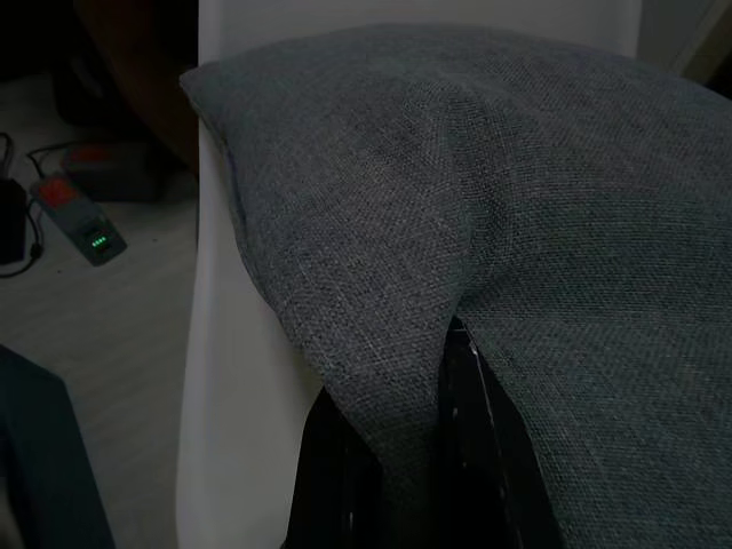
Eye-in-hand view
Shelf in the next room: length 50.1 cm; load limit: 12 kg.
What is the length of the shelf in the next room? 50.1 cm
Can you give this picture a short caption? Gripper pinching a grey cushion
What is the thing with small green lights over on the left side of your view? It's a small grey device with a reddish-orange patch, lying on the floor near some black cables.
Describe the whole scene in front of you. My dark gripper fingers are closed around a fold of a grey woven cushion, which rests on a smooth white surface. To the left, a pale floor is visible with some black cables and a small device showing green lights. The lighting is quite dim.
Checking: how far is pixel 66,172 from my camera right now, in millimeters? 955 millimeters
